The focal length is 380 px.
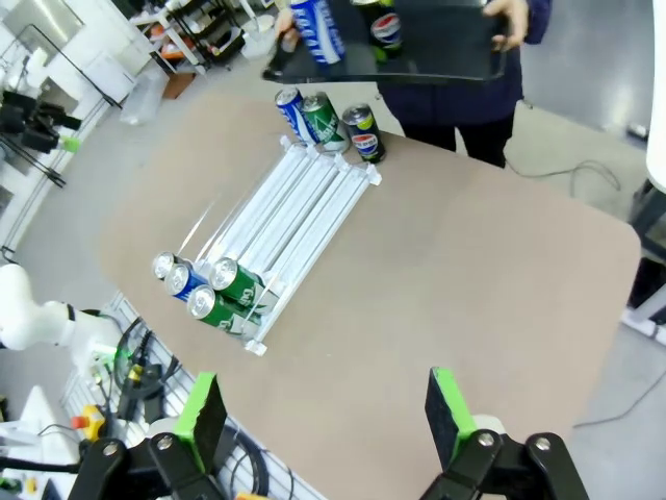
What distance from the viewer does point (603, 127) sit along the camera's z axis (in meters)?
1.46

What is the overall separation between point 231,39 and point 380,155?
282.4 cm

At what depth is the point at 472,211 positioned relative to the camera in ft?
1.91

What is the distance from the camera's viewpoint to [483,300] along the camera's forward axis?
0.52m

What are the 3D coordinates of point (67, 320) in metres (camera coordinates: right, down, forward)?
(-0.678, 0.160, 0.784)

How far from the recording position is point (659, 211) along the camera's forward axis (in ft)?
3.17

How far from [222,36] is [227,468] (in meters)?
3.31

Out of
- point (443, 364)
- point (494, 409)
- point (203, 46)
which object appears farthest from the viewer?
point (203, 46)

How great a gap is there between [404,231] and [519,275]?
7.88 inches

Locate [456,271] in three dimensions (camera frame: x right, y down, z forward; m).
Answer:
(0.186, 0.021, 0.554)

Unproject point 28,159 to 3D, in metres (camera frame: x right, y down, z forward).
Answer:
(-3.310, -1.057, 3.040)

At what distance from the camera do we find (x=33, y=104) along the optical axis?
43.1 cm

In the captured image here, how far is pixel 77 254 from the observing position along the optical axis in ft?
8.60

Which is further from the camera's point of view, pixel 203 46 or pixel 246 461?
pixel 203 46

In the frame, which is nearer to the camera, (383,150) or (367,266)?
(367,266)

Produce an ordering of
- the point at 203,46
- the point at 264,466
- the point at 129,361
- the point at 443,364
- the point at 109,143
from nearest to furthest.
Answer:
the point at 443,364
the point at 264,466
the point at 129,361
the point at 203,46
the point at 109,143

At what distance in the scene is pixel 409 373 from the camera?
1.696 ft

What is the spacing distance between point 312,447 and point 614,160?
1.75m

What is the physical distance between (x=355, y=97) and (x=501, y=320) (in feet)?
6.25

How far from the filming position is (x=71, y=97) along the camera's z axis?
122.86 inches

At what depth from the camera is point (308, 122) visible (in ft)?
2.31

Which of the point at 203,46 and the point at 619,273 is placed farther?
the point at 203,46

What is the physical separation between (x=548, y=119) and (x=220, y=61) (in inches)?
101.23
